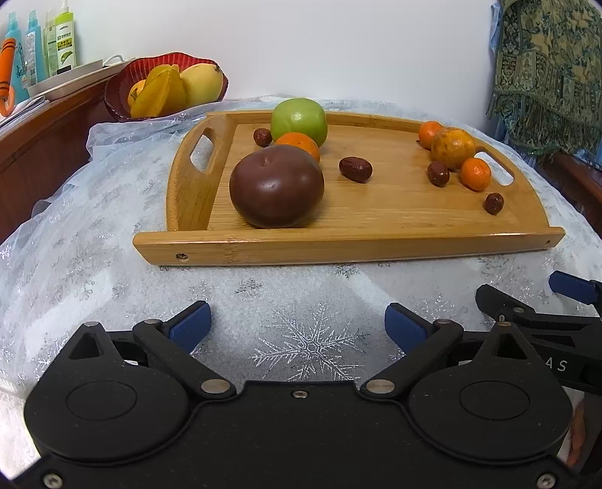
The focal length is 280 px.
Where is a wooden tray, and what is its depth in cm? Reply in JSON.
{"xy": [396, 216], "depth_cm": 21.5}
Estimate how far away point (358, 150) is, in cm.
30.3
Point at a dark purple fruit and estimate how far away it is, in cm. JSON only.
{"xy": [277, 186], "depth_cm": 17.0}
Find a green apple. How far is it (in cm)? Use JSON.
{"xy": [304, 116], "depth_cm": 24.7}
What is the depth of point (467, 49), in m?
0.521
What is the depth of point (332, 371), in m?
0.135
